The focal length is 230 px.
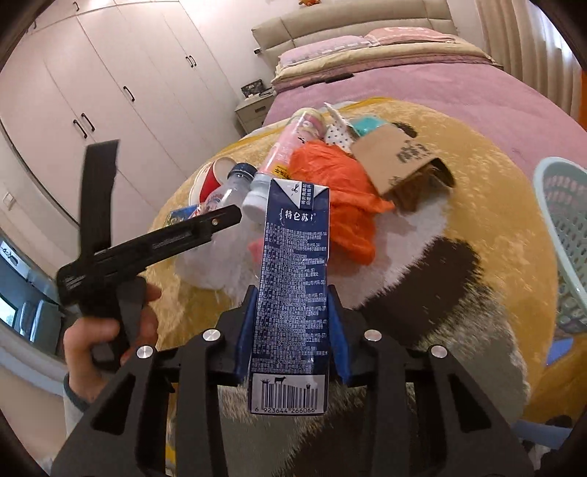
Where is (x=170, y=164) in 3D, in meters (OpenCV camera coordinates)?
(-0.764, -0.462, 1.202)

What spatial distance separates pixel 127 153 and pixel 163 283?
1.064m

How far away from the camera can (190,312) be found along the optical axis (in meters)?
0.223

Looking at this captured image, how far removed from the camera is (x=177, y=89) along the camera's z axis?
1241 mm

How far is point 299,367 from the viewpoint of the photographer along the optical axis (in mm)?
96

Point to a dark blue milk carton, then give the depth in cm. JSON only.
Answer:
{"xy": [294, 279], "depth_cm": 11.5}

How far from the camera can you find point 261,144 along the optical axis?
36.6 centimetres

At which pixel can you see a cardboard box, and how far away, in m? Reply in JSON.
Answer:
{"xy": [400, 161], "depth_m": 0.159}

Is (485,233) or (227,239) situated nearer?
(485,233)

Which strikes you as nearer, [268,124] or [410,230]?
[410,230]

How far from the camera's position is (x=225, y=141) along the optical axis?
181.3 centimetres

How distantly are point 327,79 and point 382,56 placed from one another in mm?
430

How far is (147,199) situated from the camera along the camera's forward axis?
1.025 m

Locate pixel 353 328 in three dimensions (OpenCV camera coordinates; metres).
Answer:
(0.024, 0.037, 0.085)

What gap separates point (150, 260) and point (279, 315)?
91 millimetres

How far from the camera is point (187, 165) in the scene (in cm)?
134.9

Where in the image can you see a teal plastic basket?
[565,228]

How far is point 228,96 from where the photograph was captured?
190.1cm

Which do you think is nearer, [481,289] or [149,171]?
[481,289]

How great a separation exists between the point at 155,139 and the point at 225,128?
2.845 feet
